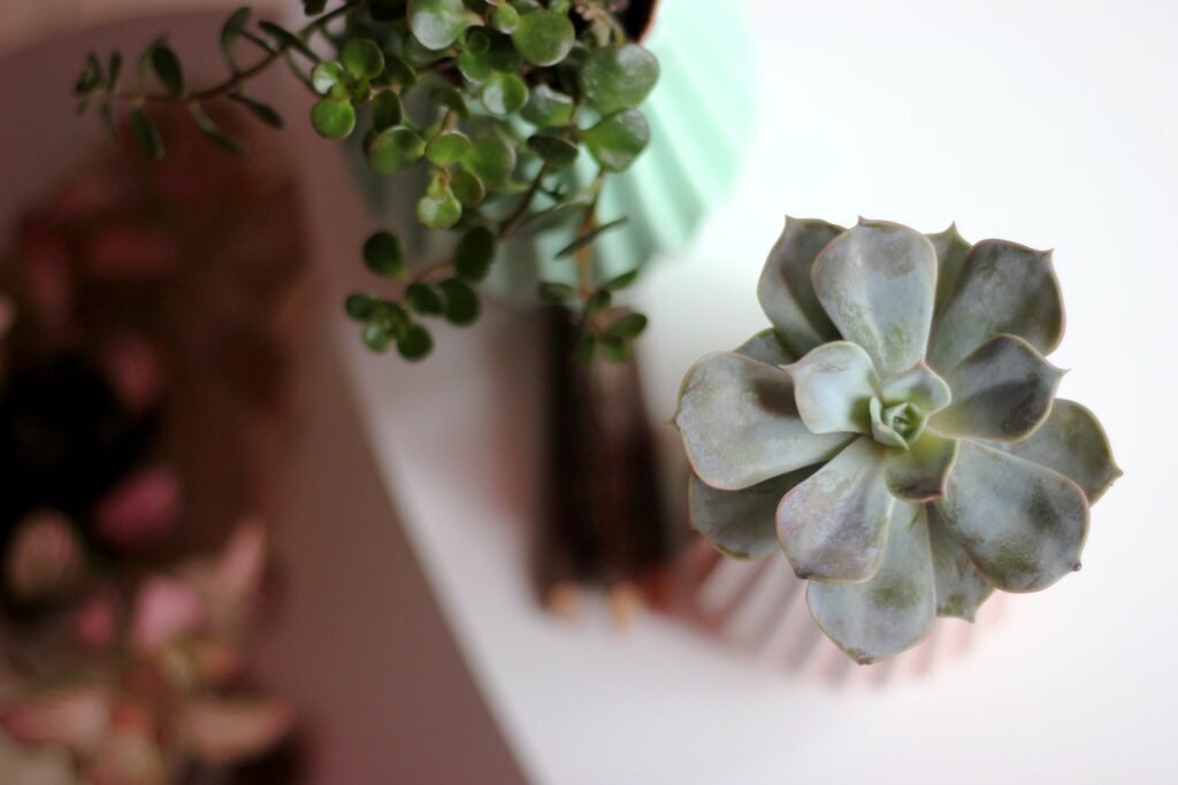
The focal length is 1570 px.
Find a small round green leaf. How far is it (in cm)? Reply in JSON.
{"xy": [619, 78], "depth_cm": 33.0}
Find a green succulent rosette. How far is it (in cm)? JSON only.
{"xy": [894, 431], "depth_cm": 31.8}
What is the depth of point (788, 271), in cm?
32.6
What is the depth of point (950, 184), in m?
0.42
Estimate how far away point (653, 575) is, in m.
0.48
